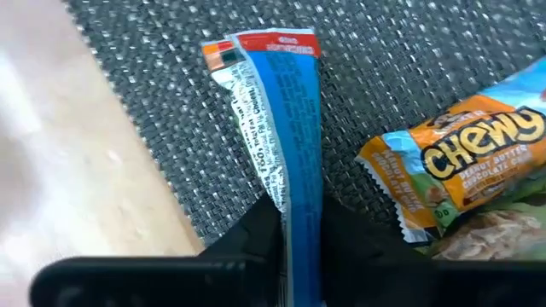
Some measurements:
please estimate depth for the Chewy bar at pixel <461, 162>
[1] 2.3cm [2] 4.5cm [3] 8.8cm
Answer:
[3]
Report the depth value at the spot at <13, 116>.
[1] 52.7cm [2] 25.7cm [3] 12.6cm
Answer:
[3]
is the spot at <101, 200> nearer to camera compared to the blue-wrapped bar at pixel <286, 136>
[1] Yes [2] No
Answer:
[2]
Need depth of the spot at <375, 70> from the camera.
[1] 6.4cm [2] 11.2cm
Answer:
[2]
